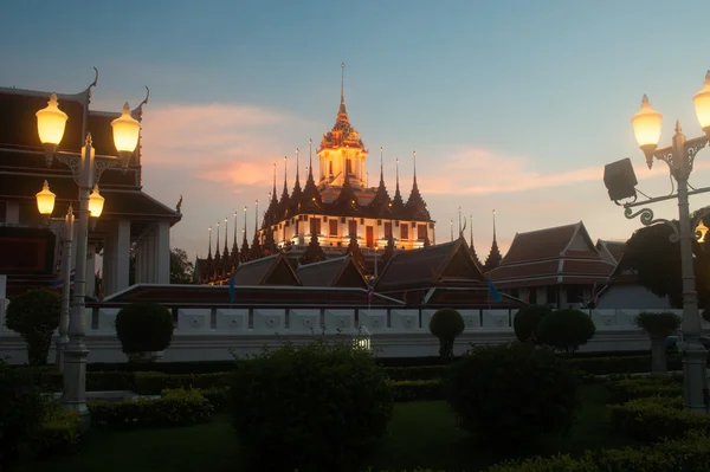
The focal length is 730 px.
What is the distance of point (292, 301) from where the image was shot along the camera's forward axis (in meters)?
26.5

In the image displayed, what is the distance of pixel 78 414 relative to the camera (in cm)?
952

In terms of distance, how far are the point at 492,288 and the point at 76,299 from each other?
16.6 meters

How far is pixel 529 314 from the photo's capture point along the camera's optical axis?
20.4 meters

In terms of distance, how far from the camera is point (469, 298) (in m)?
29.0

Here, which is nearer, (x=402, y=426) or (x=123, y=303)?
(x=402, y=426)

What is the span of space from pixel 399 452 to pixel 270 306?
605 inches

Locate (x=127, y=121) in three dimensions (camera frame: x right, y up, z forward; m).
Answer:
(-3.14, 1.58, 10.05)

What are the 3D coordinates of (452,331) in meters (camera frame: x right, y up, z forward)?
(2.72, -2.67, 20.31)

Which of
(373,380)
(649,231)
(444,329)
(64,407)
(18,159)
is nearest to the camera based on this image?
(373,380)

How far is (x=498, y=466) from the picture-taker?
7.17 metres

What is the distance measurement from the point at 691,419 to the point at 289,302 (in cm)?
1824

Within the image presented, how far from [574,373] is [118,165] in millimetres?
7013

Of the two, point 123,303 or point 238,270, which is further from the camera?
point 238,270

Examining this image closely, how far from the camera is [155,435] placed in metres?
9.95

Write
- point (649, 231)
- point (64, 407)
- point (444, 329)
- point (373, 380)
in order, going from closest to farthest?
point (373, 380) < point (64, 407) < point (444, 329) < point (649, 231)

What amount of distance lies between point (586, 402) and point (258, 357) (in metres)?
8.20

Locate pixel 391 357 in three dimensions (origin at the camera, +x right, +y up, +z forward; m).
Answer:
(1.02, -3.44, 20.55)

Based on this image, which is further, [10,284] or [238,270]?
[238,270]

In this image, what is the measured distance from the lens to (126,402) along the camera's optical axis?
10594mm

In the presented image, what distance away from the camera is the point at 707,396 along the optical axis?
9.90 metres

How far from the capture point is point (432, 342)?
73.0ft

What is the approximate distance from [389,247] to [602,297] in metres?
30.0
